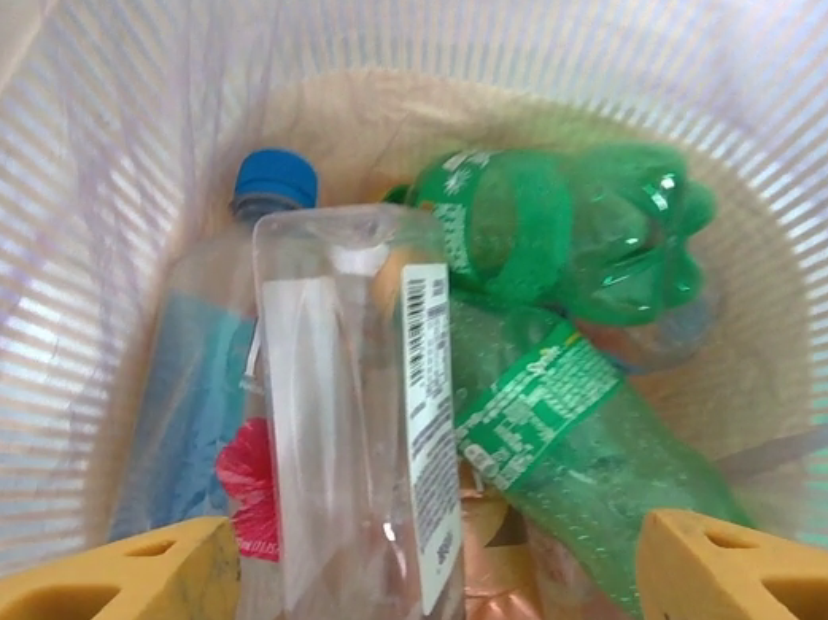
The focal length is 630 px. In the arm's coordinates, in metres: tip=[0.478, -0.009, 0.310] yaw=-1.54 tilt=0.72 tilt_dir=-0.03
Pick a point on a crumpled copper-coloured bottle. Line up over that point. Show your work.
Crumpled copper-coloured bottle: pixel (504, 606)
Spot straight below the gripper: (427, 523)
Offset right in the image ≈ 0.029 m
Offset up in the image ≈ -0.032 m
Image right, in the arm's axes = (cos(yaw), sin(yaw)) = (cos(-1.54), sin(-1.54)) = (0.031, -1.000)
Image up, in the arm's axes = (-sin(yaw), cos(yaw)) = (1.000, 0.031)
Move = offset right · image right + offset up · image up = 0.029 · (0.031, -1.000) + (-0.032) · (1.000, 0.031) = (-0.031, -0.030) m
New position = tip + move = (0.478, -0.009) + (-0.031, -0.030) = (0.447, -0.039) m
Distance to move = √((-0.031)² + (-0.030)²) = 0.043 m
Lined up to begin with (within 0.02 m)? 0.043 ≥ 0.02, so no
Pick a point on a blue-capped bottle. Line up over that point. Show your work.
Blue-capped bottle: pixel (210, 360)
Spot straight below the gripper: (427, 523)
Offset right in the image ≈ -0.066 m
Offset up in the image ≈ 0.048 m
Image right, in the arm's axes = (cos(yaw), sin(yaw)) = (cos(-1.54), sin(-1.54)) = (0.031, -1.000)
Image up, in the arm's axes = (-sin(yaw), cos(yaw)) = (1.000, 0.031)
Move = offset right · image right + offset up · image up = -0.066 · (0.031, -1.000) + 0.048 · (1.000, 0.031) = (0.046, 0.067) m
New position = tip + move = (0.478, -0.009) + (0.046, 0.067) = (0.524, 0.058) m
Distance to move = √(0.046² + 0.067²) = 0.081 m
Lined up to begin with (within 0.02 m)? 0.081 ≥ 0.02, so no
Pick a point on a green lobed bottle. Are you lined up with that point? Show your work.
Green lobed bottle: pixel (591, 224)
Spot straight below the gripper: (427, 523)
Offset right in the image ≈ 0.055 m
Offset up in the image ≈ 0.088 m
Image right, in the arm's axes = (cos(yaw), sin(yaw)) = (cos(-1.54), sin(-1.54)) = (0.031, -1.000)
Image up, in the arm's axes = (-sin(yaw), cos(yaw)) = (1.000, 0.031)
Move = offset right · image right + offset up · image up = 0.055 · (0.031, -1.000) + 0.088 · (1.000, 0.031) = (0.090, -0.052) m
New position = tip + move = (0.478, -0.009) + (0.090, -0.052) = (0.568, -0.061) m
Distance to move = √(0.090² + (-0.052)²) = 0.104 m
Lined up (within 0.02 m)? 0.104 ≥ 0.02, so no
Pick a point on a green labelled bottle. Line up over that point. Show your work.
Green labelled bottle: pixel (576, 439)
Spot straight below the gripper: (427, 523)
Offset right in the image ≈ 0.049 m
Offset up in the image ≈ 0.023 m
Image right, in the arm's axes = (cos(yaw), sin(yaw)) = (cos(-1.54), sin(-1.54)) = (0.031, -1.000)
Image up, in the arm's axes = (-sin(yaw), cos(yaw)) = (1.000, 0.031)
Move = offset right · image right + offset up · image up = 0.049 · (0.031, -1.000) + 0.023 · (1.000, 0.031) = (0.025, -0.048) m
New position = tip + move = (0.478, -0.009) + (0.025, -0.048) = (0.503, -0.057) m
Distance to move = √(0.025² + (-0.048)²) = 0.054 m
Lined up to begin with (within 0.02 m)? 0.054 ≥ 0.02, so no
